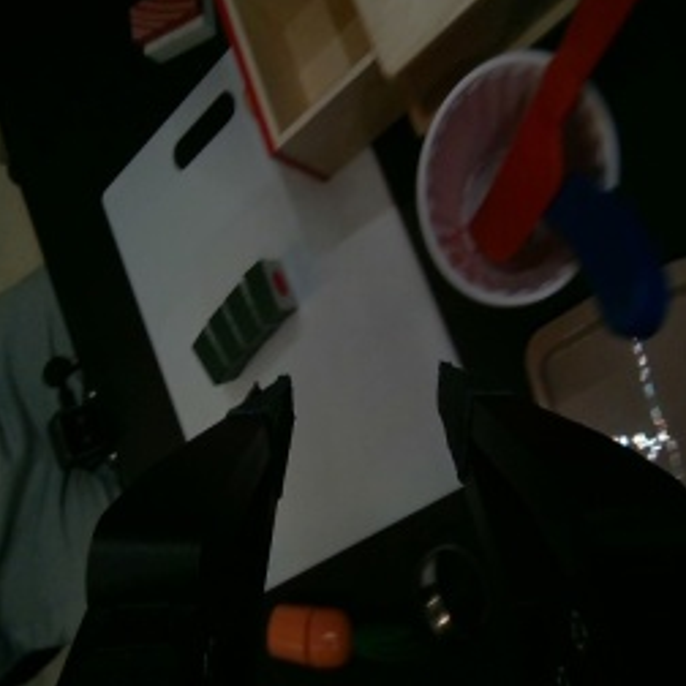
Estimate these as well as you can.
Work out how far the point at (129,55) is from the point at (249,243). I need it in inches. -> 8.3 inches
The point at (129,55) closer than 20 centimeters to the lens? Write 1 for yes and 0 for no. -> 0
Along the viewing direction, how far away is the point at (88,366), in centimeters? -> 49.8 centimeters
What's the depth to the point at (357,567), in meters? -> 0.392 meters
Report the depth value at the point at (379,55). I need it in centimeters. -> 25.0 centimeters
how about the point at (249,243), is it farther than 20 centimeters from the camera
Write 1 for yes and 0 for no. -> 1
